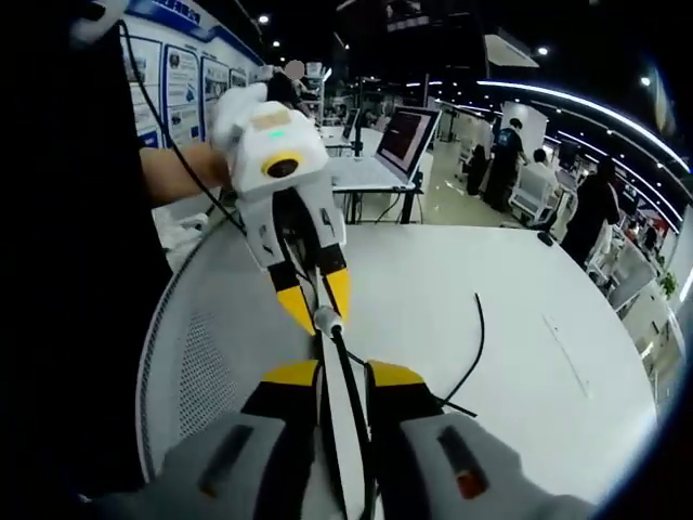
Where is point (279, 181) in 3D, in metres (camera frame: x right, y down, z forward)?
(-0.052, -0.063, 0.164)

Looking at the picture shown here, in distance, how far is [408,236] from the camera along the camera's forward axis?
2.254 feet

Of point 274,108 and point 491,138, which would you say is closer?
point 274,108

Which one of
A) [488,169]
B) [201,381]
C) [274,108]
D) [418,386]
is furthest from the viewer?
[488,169]

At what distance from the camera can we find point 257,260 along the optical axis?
181mm

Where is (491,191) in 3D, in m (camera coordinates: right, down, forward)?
(2.201, -1.094, 2.868)

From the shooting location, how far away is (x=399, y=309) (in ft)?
1.496

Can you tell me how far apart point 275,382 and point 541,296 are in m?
0.745

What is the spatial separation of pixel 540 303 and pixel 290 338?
65.7 cm

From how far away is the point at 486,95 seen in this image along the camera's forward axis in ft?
10.694

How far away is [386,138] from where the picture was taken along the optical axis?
782 mm

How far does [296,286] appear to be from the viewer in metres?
0.185

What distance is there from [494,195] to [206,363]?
3721 mm

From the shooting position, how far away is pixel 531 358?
1.127 feet

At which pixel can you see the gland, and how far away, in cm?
(323, 319), 18.9 cm

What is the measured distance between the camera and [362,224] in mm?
726

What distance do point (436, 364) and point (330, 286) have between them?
0.935 feet

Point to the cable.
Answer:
(345, 363)

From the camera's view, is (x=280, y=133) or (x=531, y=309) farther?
(x=531, y=309)
